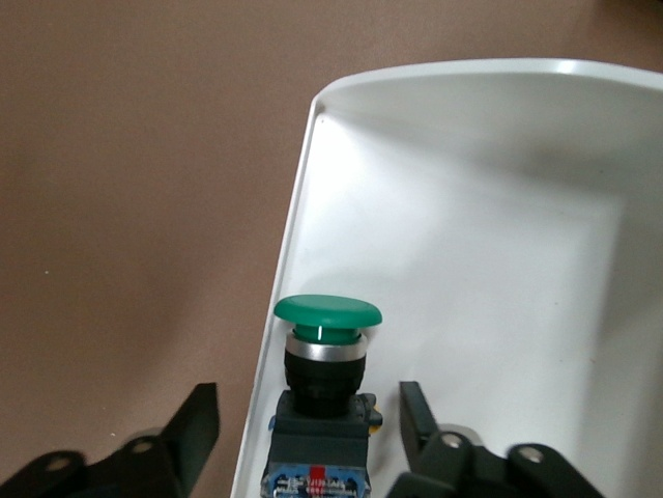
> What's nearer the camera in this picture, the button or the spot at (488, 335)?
The button.
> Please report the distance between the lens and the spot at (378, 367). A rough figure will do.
About 0.19 metres.
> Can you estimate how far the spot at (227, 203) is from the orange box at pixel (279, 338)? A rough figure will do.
Not in the image.
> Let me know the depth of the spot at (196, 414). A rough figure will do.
About 0.13 metres.
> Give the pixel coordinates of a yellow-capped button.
Yellow-capped button not found.
